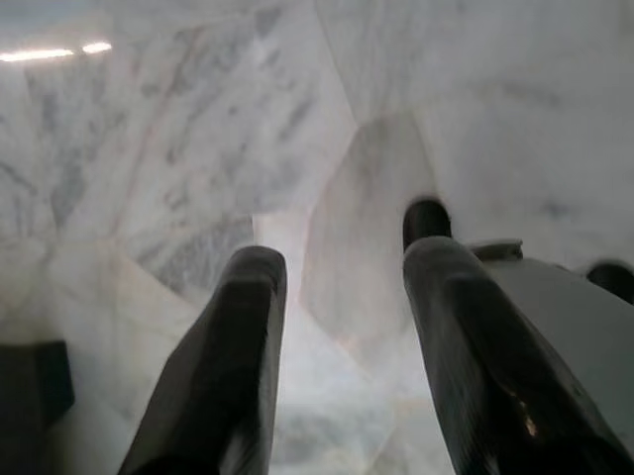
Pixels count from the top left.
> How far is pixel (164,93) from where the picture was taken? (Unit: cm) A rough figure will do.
65 cm, roughly.
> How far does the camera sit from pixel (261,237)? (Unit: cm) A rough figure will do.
The depth is 65 cm.
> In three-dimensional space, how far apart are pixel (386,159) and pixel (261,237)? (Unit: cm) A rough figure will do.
roughly 23 cm
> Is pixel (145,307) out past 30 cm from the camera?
yes
